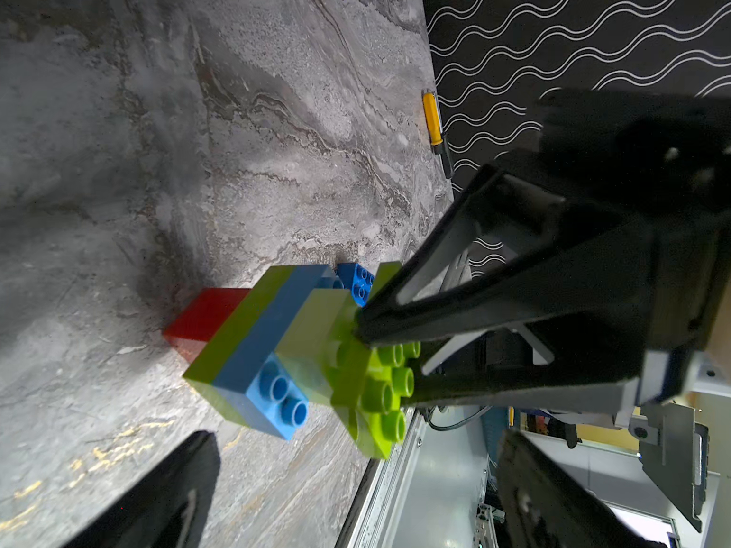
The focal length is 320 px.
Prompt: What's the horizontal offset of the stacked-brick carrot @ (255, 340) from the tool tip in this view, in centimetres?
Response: 4.1 centimetres left, more or less.

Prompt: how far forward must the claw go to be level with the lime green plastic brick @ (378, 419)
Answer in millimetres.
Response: 10 millimetres forward.

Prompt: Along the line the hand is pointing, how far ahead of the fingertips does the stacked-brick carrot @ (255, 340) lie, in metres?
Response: Around 0.038 metres to go.

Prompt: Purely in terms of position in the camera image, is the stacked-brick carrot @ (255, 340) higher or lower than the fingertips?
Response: In the camera image, the stacked-brick carrot @ (255, 340) appears higher than the fingertips.

